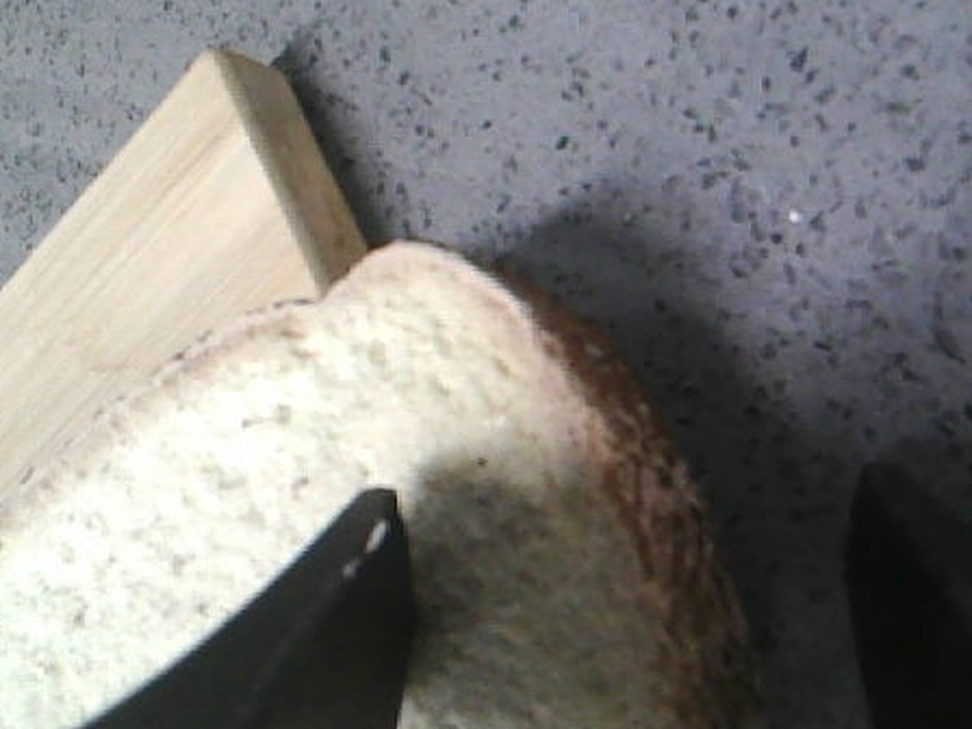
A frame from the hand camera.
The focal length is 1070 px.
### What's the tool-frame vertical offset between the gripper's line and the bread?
0.6 centimeters down

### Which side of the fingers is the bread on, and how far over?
0.7 centimeters left

